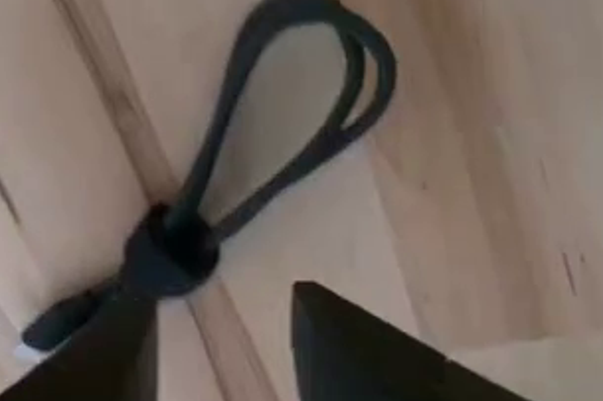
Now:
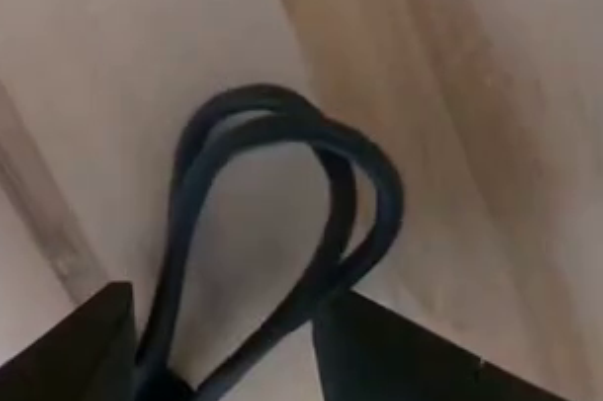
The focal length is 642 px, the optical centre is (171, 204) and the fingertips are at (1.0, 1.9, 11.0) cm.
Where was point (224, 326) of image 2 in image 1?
[241, 184]
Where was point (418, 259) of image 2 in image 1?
[391, 129]
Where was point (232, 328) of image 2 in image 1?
[244, 177]
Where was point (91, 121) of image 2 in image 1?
[155, 8]
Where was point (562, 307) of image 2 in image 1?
[500, 173]
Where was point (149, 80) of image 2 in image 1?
out of view
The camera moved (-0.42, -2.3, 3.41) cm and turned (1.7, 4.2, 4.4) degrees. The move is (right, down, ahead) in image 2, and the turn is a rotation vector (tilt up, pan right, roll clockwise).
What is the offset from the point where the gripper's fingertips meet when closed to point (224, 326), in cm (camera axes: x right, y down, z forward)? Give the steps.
In image 1: (241, 184)
Lens distortion: small
With the camera's turn undone = (241, 184) rotated by (-1.7, -4.2, -4.4) degrees = (193, 200)
Disparity in y = 200 − 326 = -126 px
Pixels from centre = 200 − 204 = -4 px
Depth = (focal length × move down − pixels from centre × move ahead) / disparity = (642 × (-2.3) − (-4) × 3.41) / (-126) = (-1476.6 − (-13.64)) / (-126) = -1462.96 / (-126) = 11.6 cm
Right of the camera = (x − centre x) × depth / focal length = (224 − 171) × 11.6 / 642 = 1.0 cm
Down from the camera = (y − centre y) × depth / focal length = (326 − 204) × 11.6 / 642 = 2.2 cm
From the fingertips = (right, down, depth) − fingertips = (1.0, 2.2, 11.6) − (1.0, 1.9, 11.0) = (0.0, 0.3, 0.6) cm
Would the fingertips close on that exact spot? maybe
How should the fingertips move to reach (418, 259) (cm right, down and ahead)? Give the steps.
In image 1: (391, 129)
Lens distortion: small
With the camera's turn undone = (391, 129) rotated by (-1.7, -4.2, -4.4) degrees = (334, 135)
Disparity in y = 135 − 259 = -124 px
Pixels from centre = 135 − 204 = -69 px
Depth = (focal length × move down − pixels from centre × move ahead) / disparity = (642 × (-2.3) − (-69) × 3.41) / (-124) = (-1476.6 − (-235.29)) / (-124) = -1241.31 / (-124) = 10.0 cm
Right of the camera = (x − centre x) × depth / focal length = (418 − 171) × 10.0 / 642 = 3.8 cm
Down from the camera = (y − centre y) × depth / focal length = (259 − 204) × 10.0 / 642 = 0.9 cm
From the fingertips = (right, down, depth) − fingertips = (3.8, 0.9, 10.0) − (1.0, 1.9, 11.0) = (2.8, -1.0, -1.0) cm
Would the fingertips close on that exact spot? maybe
